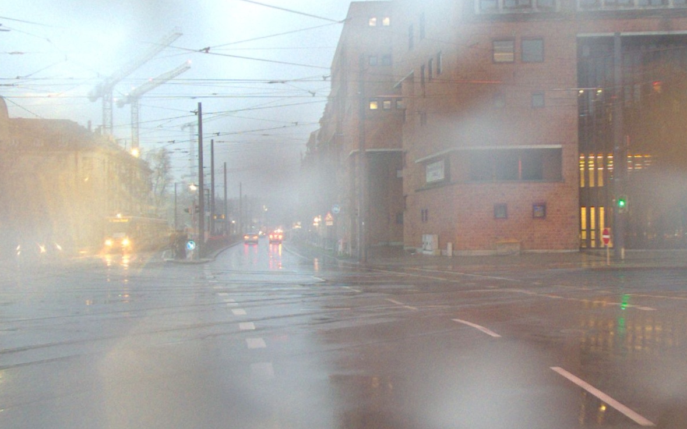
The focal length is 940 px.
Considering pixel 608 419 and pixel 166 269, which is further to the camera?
pixel 166 269

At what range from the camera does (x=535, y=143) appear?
57956 millimetres

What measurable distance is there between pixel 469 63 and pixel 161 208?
2116 cm

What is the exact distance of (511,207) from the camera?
58175 millimetres

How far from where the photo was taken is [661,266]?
1289 inches

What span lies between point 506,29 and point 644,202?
1342 cm

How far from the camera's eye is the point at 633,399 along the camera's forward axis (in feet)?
27.2

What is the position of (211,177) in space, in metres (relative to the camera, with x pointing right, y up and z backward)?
(-6.91, 1.87, -50.62)

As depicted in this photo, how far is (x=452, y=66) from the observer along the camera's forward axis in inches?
2342

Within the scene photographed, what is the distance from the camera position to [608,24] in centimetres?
5726

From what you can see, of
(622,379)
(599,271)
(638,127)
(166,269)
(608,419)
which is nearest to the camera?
(608,419)

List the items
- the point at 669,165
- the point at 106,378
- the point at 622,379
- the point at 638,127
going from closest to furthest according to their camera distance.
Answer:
the point at 622,379, the point at 106,378, the point at 638,127, the point at 669,165

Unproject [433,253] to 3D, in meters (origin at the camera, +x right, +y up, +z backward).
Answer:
(6.11, -2.52, -63.59)

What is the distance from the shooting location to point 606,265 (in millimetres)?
33644

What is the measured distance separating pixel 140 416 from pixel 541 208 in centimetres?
5302

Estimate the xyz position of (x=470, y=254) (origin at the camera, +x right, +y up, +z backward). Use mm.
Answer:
(7948, -2398, -58603)

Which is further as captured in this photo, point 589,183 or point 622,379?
point 589,183

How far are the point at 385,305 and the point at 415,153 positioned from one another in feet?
177

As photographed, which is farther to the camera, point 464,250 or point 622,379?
point 464,250

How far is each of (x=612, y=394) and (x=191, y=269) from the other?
4308cm

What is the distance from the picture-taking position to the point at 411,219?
2913 inches

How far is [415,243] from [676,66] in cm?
2588

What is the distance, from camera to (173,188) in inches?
1989
